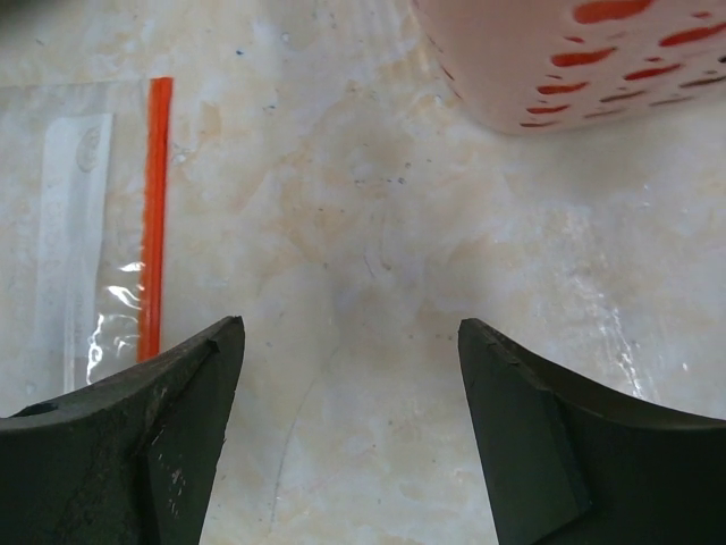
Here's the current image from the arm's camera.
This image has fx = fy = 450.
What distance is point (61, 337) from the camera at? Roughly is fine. 26 centimetres
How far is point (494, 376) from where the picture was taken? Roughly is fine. 11 centimetres
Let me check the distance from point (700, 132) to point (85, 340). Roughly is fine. 32 centimetres
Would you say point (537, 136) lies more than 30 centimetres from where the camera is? no
